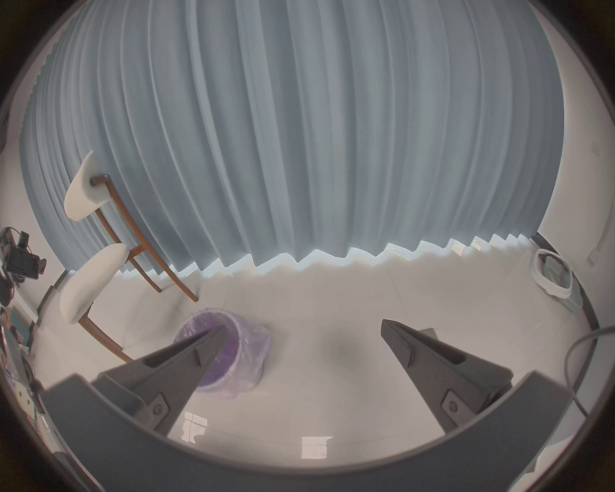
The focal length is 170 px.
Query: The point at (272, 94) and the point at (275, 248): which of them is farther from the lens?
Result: the point at (275, 248)
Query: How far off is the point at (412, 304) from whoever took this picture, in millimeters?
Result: roughly 567 mm
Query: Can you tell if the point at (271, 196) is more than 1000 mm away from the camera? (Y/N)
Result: N
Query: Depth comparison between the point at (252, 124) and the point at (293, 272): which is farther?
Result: the point at (293, 272)
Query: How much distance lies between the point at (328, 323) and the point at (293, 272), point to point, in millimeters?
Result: roughly 312 mm
